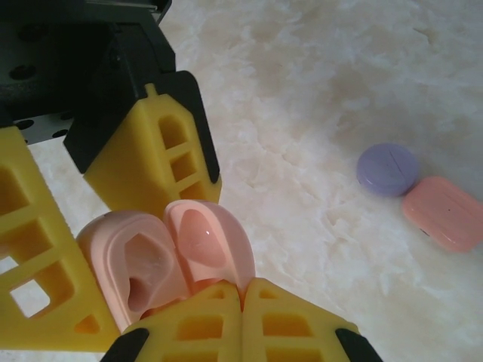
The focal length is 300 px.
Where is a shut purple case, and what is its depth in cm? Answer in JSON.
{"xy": [387, 169], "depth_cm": 25.3}
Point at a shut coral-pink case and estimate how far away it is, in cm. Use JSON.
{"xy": [441, 213], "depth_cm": 23.0}
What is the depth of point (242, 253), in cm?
8.4
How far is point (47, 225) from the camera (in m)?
0.065
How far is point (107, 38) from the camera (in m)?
0.082
